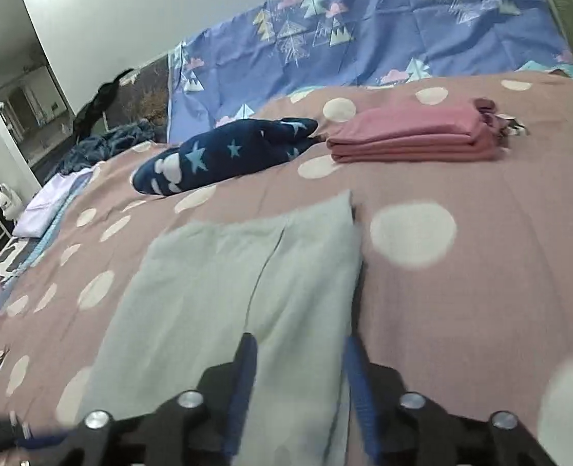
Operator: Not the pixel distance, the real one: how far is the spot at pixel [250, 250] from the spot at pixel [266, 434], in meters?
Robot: 0.17 m
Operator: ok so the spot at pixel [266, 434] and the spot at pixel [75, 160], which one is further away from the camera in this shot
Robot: The spot at pixel [75, 160]
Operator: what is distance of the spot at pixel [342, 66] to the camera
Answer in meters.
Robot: 0.93 m
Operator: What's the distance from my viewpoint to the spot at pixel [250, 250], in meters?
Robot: 0.29 m
